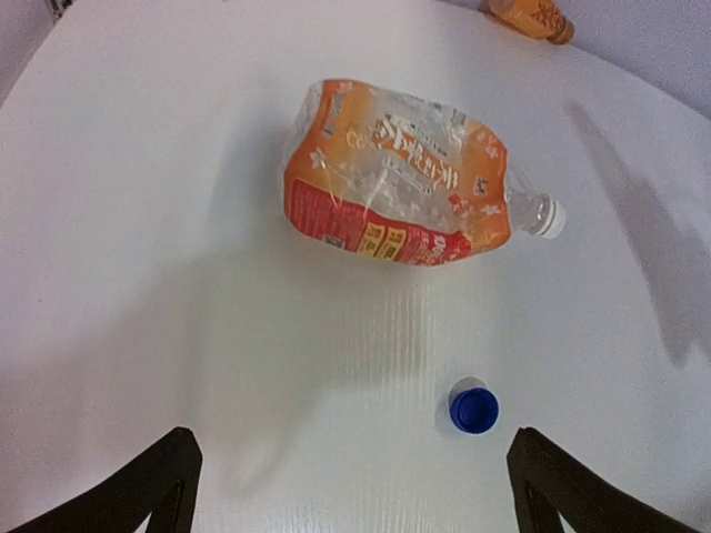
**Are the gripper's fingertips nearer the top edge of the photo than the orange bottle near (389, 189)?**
No.

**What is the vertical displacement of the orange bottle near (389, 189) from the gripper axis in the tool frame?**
3.4 centimetres up.

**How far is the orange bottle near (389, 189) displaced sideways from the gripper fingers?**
I'd say 2.0 centimetres to the right.

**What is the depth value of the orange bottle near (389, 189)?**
Close to 21.4 centimetres.

